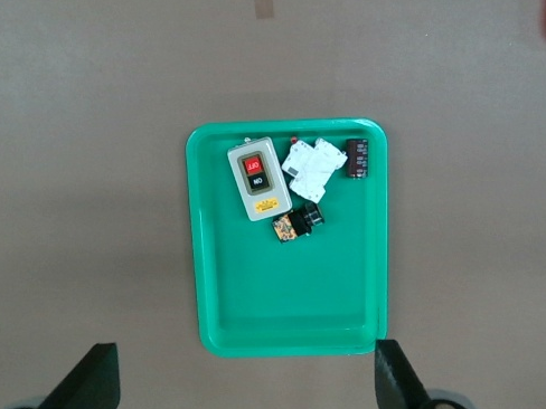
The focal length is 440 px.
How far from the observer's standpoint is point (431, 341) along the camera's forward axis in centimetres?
64.5

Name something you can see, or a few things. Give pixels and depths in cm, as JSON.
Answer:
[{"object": "green tray", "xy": [213, 282], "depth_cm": 62.6}]

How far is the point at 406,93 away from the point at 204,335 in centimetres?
43.9

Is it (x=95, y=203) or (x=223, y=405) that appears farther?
(x=223, y=405)

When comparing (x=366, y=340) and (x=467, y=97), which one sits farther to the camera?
(x=366, y=340)

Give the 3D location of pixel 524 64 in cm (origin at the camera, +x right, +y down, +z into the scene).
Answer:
(33.0, -18.5, 55.5)

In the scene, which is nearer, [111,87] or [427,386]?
[111,87]

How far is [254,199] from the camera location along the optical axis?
557mm

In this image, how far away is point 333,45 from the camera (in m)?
0.56

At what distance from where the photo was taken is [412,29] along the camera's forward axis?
55.1cm

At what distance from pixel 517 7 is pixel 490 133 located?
0.16 metres

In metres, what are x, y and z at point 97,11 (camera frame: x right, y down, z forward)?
(-0.231, -0.255, 0.560)

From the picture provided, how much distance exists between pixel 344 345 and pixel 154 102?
1.424ft

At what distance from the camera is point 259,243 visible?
24.39 inches

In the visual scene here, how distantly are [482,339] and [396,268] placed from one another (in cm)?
17.1

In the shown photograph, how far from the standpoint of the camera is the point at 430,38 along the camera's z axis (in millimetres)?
553

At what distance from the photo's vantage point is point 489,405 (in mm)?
664

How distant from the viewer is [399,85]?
0.57m
